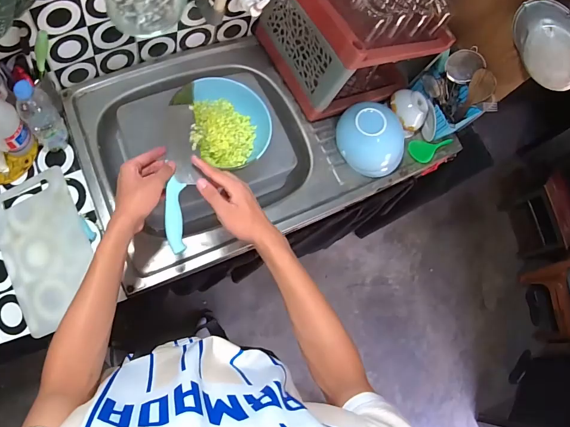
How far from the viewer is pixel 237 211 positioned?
53.5 centimetres

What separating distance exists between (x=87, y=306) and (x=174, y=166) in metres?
0.260

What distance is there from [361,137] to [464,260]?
61.97 inches

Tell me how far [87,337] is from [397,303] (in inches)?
65.81

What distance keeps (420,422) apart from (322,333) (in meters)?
1.736

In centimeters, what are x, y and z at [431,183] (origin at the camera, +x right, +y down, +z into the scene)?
(50.4, -9.8, 117.5)

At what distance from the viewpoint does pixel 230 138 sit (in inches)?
27.88

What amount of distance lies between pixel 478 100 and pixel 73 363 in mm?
1091

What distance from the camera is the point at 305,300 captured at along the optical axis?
1.679ft

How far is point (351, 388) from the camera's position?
0.455 m

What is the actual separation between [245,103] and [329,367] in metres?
0.543

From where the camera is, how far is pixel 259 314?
1.659 m

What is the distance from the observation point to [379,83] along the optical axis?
99.9 cm

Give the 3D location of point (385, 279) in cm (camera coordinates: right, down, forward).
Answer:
(52.3, 32.6, 181.0)

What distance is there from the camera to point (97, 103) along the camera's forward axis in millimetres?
747

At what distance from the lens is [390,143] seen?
0.871 metres

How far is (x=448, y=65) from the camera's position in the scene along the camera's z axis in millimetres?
874

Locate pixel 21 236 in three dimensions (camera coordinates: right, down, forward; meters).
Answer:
(-0.540, 0.049, 0.620)
